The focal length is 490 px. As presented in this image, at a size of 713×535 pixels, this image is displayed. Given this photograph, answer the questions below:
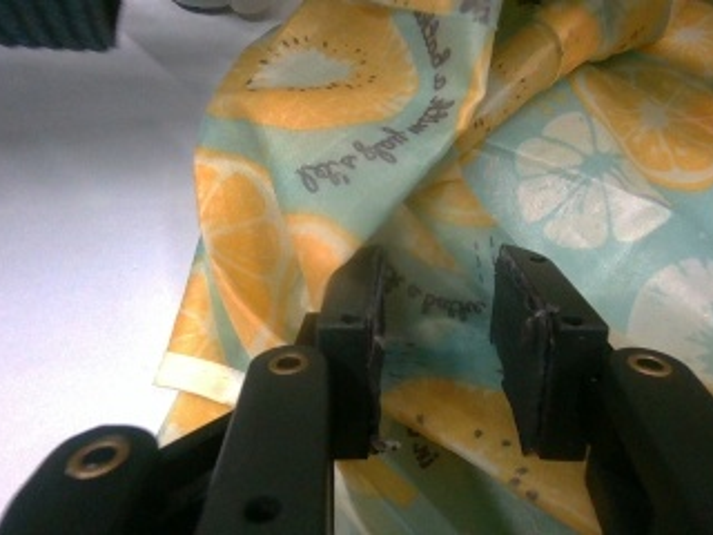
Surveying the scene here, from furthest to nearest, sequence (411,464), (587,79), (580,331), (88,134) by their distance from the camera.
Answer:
(88,134) > (587,79) > (411,464) > (580,331)

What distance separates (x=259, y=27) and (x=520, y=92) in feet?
0.34

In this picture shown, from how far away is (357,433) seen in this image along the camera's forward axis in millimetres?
69

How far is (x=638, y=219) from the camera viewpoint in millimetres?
104

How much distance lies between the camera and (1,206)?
143mm

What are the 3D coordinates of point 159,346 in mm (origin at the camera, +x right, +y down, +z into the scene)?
(-46, 18, 116)

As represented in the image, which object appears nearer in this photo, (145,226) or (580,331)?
(580,331)

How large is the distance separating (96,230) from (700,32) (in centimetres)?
19.9

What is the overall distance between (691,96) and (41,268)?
189 mm

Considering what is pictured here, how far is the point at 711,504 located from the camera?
0.04 metres

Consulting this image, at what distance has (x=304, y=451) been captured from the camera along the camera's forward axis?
1.98 inches

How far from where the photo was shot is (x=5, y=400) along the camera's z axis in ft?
0.37

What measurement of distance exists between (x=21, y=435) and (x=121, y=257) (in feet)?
0.15

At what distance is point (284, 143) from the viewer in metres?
0.09

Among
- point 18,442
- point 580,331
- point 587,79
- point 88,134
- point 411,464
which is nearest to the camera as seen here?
point 580,331

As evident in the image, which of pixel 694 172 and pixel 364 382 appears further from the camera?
pixel 694 172

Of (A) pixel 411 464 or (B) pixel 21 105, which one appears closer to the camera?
(A) pixel 411 464

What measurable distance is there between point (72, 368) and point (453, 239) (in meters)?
0.09

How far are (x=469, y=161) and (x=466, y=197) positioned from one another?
0.036 feet

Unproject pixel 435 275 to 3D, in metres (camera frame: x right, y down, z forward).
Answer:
(0.016, 0.002, 0.096)

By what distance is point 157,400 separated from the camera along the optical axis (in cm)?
11.0

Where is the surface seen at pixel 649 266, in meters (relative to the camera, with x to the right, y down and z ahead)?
(0.063, 0.000, 0.099)

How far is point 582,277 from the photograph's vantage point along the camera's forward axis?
0.10m
